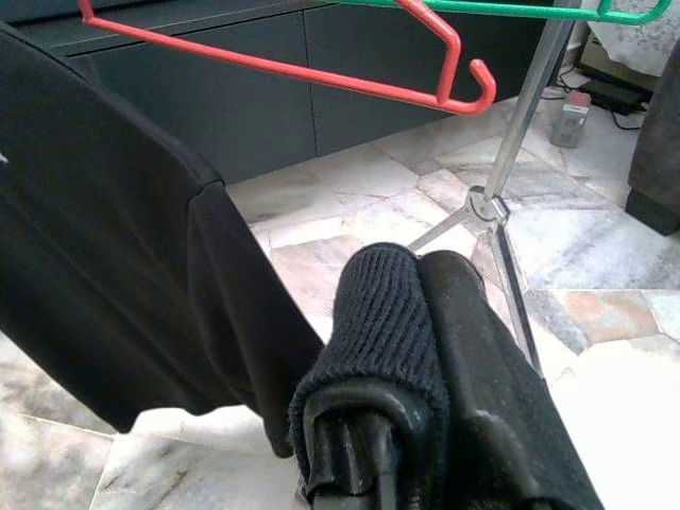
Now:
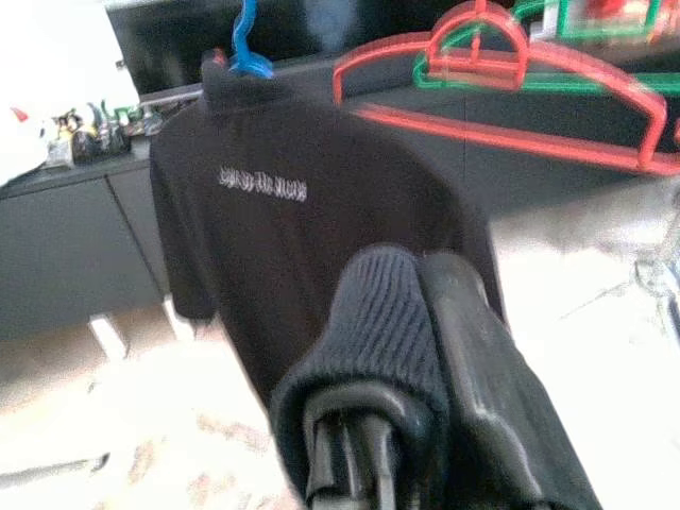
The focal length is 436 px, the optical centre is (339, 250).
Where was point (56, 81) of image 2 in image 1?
out of view
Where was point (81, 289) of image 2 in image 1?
out of view
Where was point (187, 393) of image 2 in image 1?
hidden
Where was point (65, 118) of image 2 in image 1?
out of view
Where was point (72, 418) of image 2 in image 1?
out of view
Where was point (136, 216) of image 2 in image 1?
out of view
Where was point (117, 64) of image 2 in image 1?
out of view
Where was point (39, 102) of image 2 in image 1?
out of view
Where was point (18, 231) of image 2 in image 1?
out of view
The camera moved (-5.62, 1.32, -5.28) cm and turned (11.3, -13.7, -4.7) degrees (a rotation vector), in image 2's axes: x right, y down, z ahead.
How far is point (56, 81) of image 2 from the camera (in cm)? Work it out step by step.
In image 1: out of view, so can't triangulate
Depth by eye ≈ 109.7 cm
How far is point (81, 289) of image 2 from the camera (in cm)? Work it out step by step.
In image 1: out of view, so can't triangulate
Depth by eye ≈ 92.5 cm
